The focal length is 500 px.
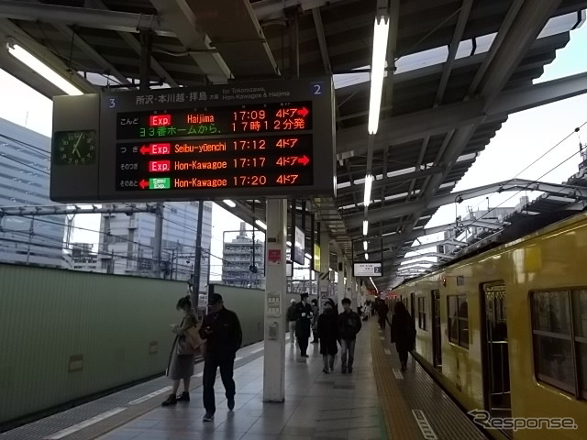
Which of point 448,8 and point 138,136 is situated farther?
point 448,8

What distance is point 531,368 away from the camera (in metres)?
3.83

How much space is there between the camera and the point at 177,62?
24.5 ft

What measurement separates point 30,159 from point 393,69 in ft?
37.2

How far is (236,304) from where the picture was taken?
602 inches

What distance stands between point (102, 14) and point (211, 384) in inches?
177

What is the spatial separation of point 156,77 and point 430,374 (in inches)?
312

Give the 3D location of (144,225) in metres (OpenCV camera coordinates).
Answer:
(-6.48, 0.22, 21.78)

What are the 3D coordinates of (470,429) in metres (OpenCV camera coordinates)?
(1.93, 2.27, 5.44)

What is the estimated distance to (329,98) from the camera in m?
5.23

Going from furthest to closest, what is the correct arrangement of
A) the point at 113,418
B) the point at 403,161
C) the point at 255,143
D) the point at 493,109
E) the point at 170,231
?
the point at 170,231, the point at 403,161, the point at 493,109, the point at 113,418, the point at 255,143

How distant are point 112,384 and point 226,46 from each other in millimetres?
5851

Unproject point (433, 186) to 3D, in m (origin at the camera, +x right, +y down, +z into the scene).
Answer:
(4.55, -1.09, 16.30)

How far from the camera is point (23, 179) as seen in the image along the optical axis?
1534 cm

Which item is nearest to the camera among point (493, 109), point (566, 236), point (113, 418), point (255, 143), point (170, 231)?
point (566, 236)

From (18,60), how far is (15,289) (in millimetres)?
2758

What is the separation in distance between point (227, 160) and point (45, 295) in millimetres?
3496

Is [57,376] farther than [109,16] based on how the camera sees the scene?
Yes

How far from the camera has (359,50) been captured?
24.6ft

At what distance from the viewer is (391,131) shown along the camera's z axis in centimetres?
1005

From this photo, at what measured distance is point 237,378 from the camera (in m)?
9.32

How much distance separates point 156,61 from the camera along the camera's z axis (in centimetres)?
739
